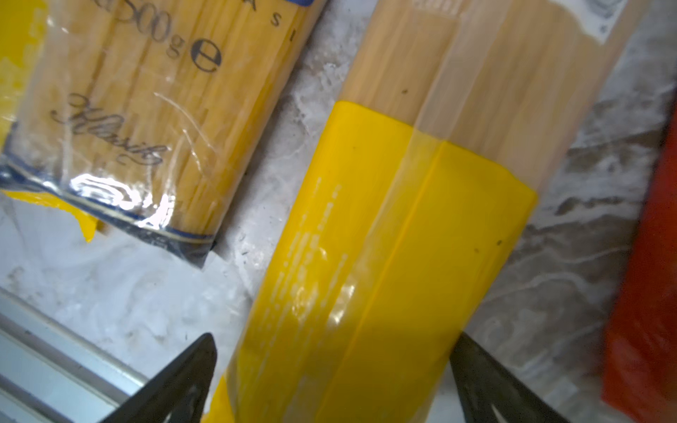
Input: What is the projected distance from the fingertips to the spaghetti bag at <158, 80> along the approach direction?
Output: 2.8 centimeters
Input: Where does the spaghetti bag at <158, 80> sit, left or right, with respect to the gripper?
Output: left
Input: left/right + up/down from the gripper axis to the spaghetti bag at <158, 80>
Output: left: 5.7 centimeters, up: 8.8 centimeters
